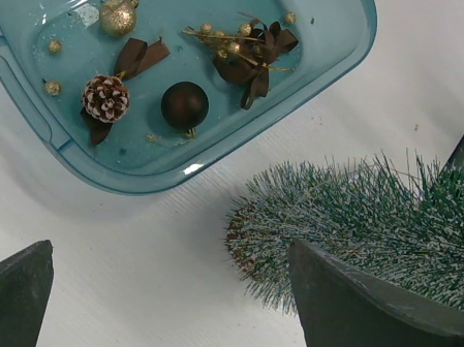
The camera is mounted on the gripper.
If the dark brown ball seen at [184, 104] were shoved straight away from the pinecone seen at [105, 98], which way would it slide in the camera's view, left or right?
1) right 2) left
1) right
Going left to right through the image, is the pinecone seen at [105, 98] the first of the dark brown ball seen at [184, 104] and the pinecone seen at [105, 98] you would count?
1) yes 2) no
1) yes
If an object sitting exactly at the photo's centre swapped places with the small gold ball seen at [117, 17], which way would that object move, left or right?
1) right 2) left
2) left
